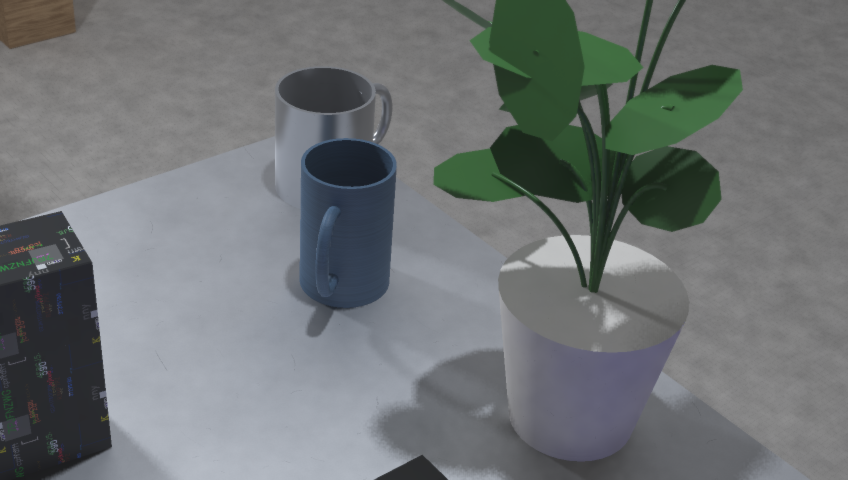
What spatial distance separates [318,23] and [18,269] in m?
2.71

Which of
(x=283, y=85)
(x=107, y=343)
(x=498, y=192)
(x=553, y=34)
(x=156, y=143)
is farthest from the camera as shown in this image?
(x=156, y=143)

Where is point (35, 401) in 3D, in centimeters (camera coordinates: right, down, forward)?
(-25.2, 10.5, 81.8)

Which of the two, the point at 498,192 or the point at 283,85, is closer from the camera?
the point at 498,192

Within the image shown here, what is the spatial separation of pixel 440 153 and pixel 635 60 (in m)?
2.21

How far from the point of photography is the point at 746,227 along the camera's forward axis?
2.73 meters

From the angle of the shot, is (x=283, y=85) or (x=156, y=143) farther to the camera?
(x=156, y=143)

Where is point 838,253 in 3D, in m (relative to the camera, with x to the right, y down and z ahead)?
(0.880, 0.029, 2.674)

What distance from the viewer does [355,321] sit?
1.00m

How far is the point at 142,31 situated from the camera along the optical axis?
130.00 inches

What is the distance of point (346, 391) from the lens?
36.90 inches

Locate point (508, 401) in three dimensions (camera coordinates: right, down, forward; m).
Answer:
(0.061, 0.117, 0.913)

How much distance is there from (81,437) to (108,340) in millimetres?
126

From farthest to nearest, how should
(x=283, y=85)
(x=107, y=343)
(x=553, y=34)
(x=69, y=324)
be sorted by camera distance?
(x=283, y=85) > (x=107, y=343) > (x=69, y=324) > (x=553, y=34)

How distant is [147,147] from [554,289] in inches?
83.23

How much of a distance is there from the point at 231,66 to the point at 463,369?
233.3 cm

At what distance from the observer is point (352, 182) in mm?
1034

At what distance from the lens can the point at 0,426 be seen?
32.06 inches

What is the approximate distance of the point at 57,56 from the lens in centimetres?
315.9

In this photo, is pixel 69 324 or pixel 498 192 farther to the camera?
pixel 498 192

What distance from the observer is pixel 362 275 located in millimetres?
1004

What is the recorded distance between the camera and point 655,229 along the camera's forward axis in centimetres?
270.3

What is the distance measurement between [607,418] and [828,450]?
57.37 inches
